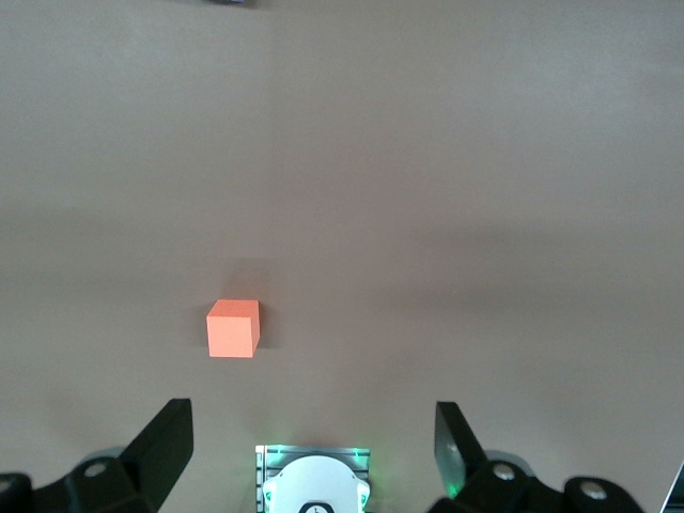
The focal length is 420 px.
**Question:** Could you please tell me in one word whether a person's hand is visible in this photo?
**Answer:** No

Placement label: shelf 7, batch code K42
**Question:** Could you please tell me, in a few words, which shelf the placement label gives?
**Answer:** Shelf 7

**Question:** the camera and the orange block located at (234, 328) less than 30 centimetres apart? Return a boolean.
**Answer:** false

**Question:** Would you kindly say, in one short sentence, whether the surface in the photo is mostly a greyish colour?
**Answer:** Yes, the surface is mostly a greyish colour.

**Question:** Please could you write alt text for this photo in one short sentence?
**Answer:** An orange block sits on a plain grey surface in front of a robot gripper's dark fingers.

